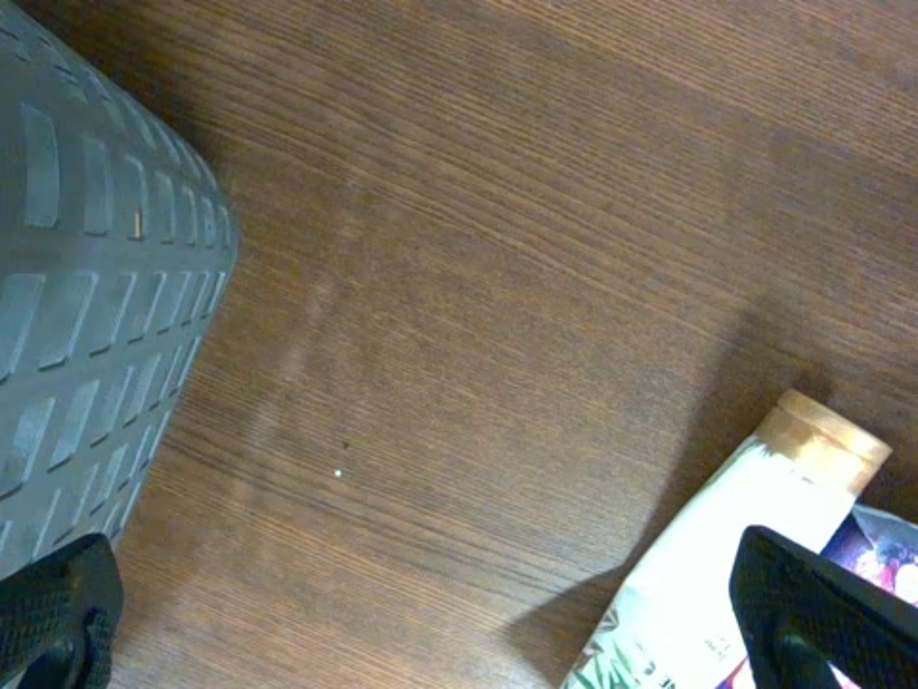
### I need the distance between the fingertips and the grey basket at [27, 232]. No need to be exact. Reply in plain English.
That's about 102 mm.

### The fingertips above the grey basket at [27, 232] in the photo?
No.

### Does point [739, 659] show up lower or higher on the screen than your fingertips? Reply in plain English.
In the camera image, point [739, 659] appears lower than the fingertips.

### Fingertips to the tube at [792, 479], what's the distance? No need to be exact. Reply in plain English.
Looks like 235 mm.

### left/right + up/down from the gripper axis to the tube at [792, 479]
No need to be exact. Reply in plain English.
It's 157 mm to the right and 98 mm down.

